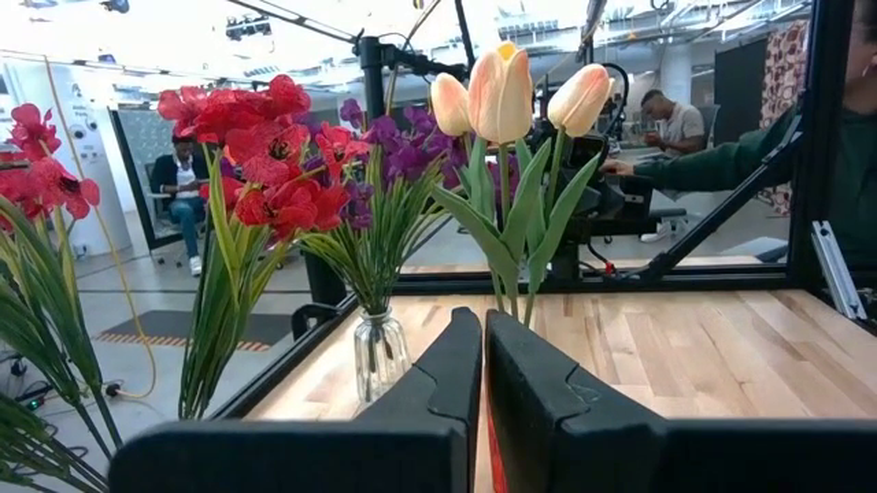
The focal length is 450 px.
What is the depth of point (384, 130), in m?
0.415
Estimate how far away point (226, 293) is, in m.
0.252
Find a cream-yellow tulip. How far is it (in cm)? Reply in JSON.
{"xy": [500, 82], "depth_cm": 20.7}
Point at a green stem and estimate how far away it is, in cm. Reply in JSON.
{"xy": [562, 130], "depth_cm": 29.0}
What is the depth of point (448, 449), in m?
0.035
